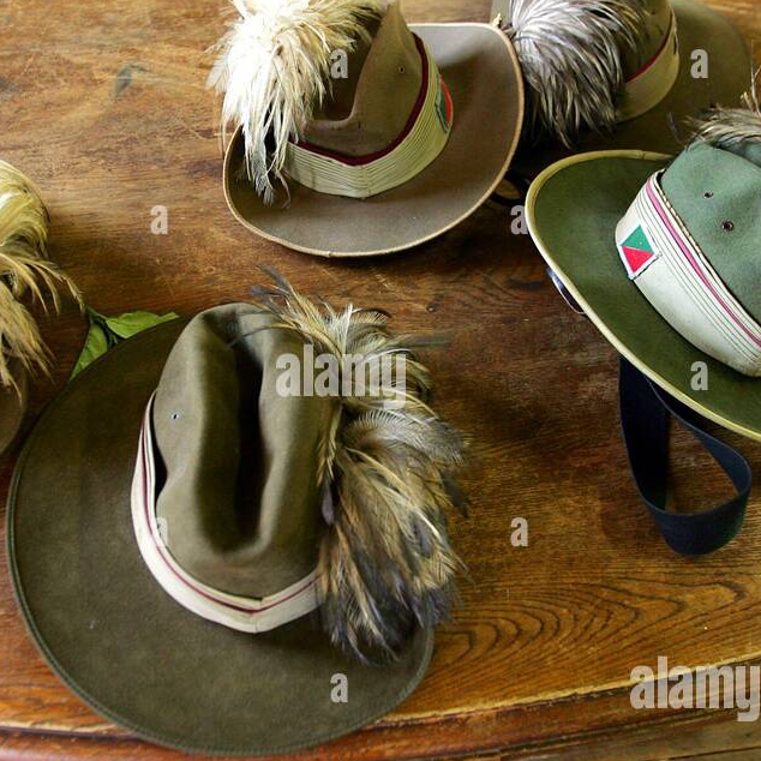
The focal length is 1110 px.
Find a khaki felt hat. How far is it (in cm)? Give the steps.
Position in the image: (238, 529)
Opposite edges: (102, 712), (383, 329)
Apparent span = √((383 - 102)² + (712 - 329)²) = 475 px
True span ≈ 31.0 cm
Depth = focal length × true span / apparent span = 1110 × 31.0 / 475 = 72.4 cm
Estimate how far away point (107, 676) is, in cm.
72.9
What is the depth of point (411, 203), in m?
0.939
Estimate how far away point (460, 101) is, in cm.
97.9
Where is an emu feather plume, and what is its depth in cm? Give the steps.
Position in the image: (381, 481)
Opposite edges: (349, 306), (399, 653)
Apparent span = √((399 - 349)² + (653 - 306)²) = 351 px
True span ≈ 22.3 cm
Depth = focal length × true span / apparent span = 1110 × 22.3 / 351 = 70.5 cm
